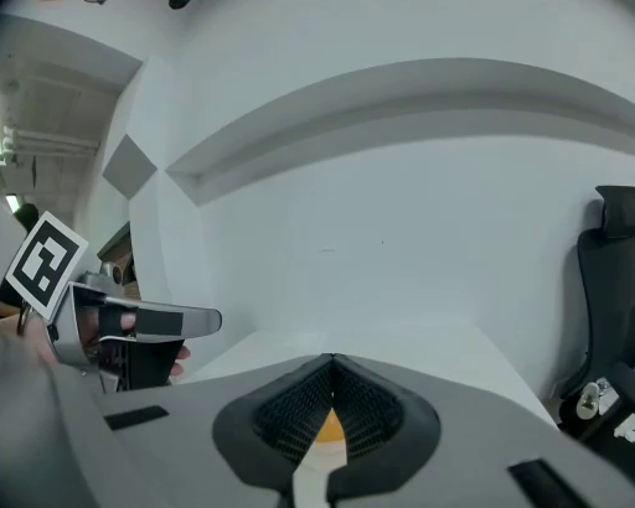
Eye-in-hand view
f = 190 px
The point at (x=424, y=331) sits 48 cm from the camera.
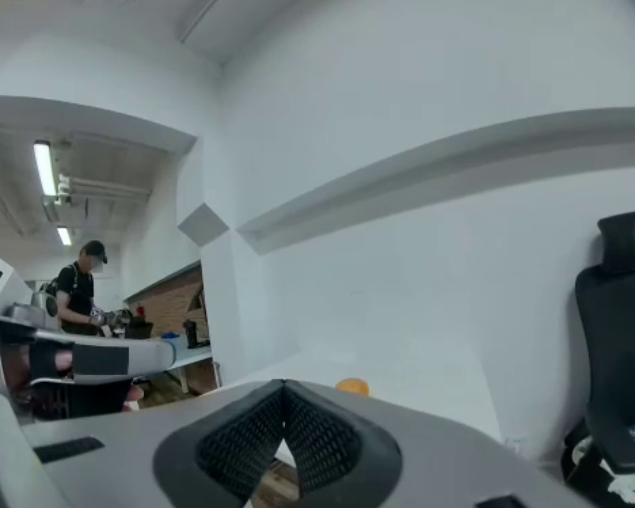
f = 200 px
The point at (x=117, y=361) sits 7 cm from the camera.
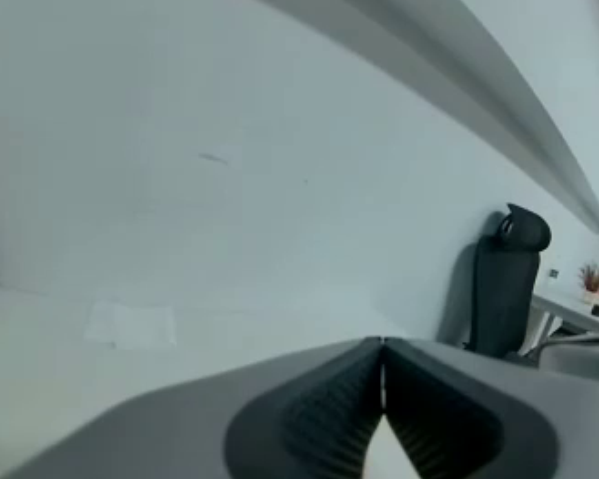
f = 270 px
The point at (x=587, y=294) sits 100 cm from the camera.
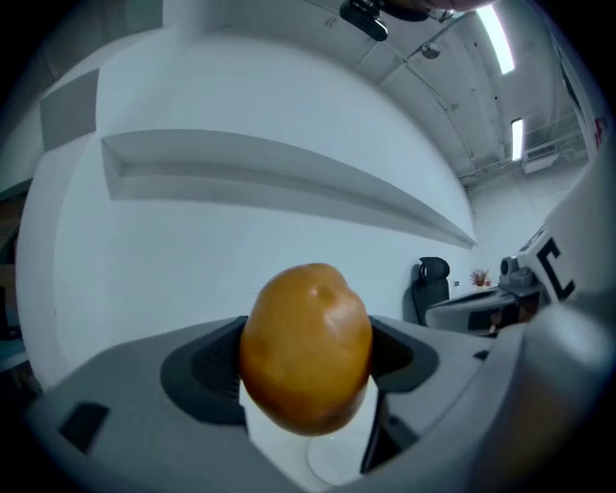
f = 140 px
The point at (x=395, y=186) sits 59 cm from the camera.
